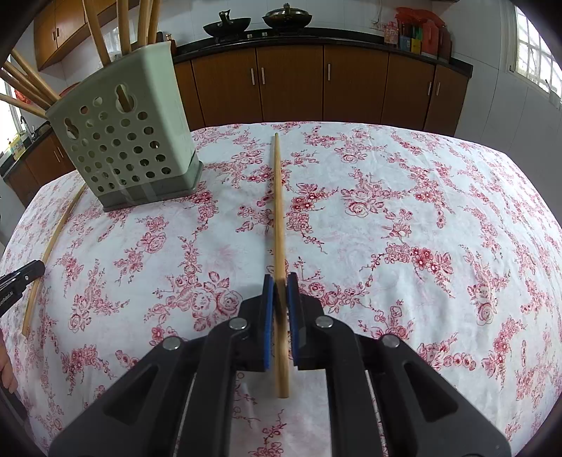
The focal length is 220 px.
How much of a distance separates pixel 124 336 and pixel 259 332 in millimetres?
109

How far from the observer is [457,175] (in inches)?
8.05

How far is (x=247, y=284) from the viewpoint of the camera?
13.3 centimetres

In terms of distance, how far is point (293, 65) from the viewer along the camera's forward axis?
96.0 cm

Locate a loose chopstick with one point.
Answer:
(53, 242)

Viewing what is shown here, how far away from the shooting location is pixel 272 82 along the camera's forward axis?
104.2cm

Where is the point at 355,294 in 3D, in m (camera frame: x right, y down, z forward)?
(0.047, 0.040, 0.124)

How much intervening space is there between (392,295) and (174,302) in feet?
0.47

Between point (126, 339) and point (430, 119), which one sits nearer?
point (126, 339)

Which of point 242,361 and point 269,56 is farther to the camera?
point 269,56

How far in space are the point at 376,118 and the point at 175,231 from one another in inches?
58.40

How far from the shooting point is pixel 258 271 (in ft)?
0.45

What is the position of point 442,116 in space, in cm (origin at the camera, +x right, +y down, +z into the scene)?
(122.2, -84.8, 111.6)

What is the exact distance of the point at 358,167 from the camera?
0.687ft

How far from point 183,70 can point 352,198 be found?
4.342 feet

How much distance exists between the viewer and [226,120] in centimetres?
121.8

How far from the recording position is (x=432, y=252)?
5.42 inches

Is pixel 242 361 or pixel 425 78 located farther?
pixel 425 78
